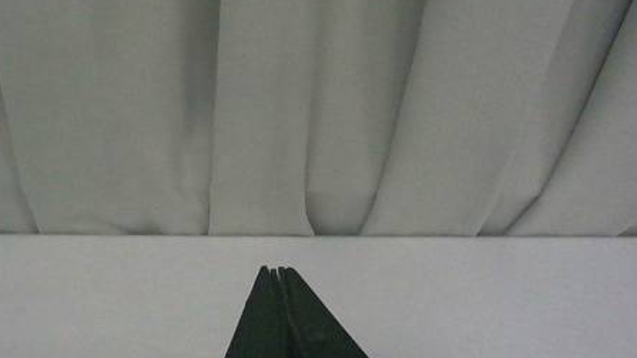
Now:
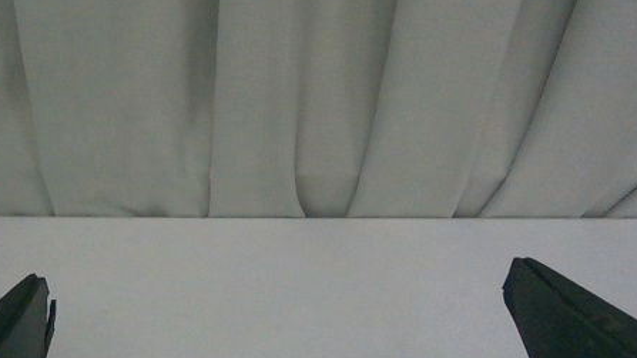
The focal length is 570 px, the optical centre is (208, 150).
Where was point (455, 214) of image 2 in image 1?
[480, 232]
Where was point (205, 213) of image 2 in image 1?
[205, 230]
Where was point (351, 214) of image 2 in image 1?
[365, 232]
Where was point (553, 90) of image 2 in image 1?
[600, 100]
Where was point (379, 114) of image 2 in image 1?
[401, 127]
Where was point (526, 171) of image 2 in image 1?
[563, 188]
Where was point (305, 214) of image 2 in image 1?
[315, 232]
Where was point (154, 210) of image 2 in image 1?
[148, 228]
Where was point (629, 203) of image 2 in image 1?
out of view
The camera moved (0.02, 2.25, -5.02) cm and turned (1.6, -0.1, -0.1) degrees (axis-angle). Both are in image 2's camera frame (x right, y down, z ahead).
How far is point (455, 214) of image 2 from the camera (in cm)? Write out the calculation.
Match in image 1: (480, 232)
Lens distortion: small
With the camera's turn undone = (480, 232) rotated by (-1.6, 0.1, 0.1) degrees = (482, 249)
Parallax in y = 249 − 214 = 35 px
Pixels from centre = 249 − 150 = 99 px
Depth = (focal length × move down − pixels from centre × move ahead) / parallax = (570 × 2.25 − 99 × (-5.02)) / 35 = (1282.5 − (-496.98)) / 35 = 1779.48 / 35 = 50.8 cm
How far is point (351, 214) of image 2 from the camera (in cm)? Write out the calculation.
Match in image 1: (365, 232)
Lens distortion: small
With the camera's turn undone = (365, 232) rotated by (-1.6, 0.1, 0.1) degrees = (367, 249)
Parallax in y = 249 − 214 = 35 px
Pixels from centre = 249 − 150 = 99 px
Depth = (focal length × move down − pixels from centre × move ahead) / parallax = (570 × 2.25 − 99 × (-5.02)) / 35 = (1282.5 − (-496.98)) / 35 = 1779.48 / 35 = 50.8 cm
